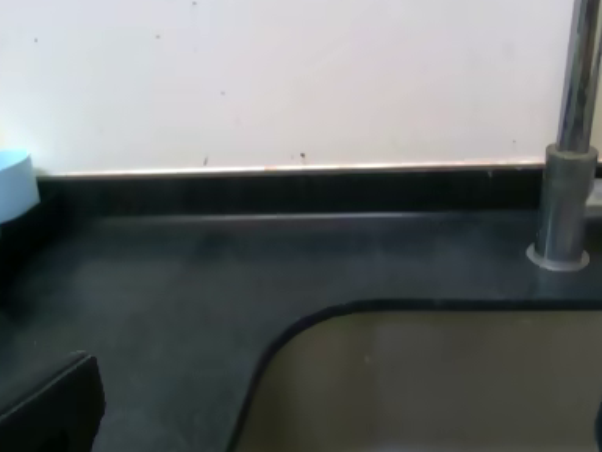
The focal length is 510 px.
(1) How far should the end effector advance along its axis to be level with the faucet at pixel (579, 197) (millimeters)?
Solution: 285 mm
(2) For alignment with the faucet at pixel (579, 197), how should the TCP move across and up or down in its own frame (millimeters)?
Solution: Right: 171 mm; down: 99 mm
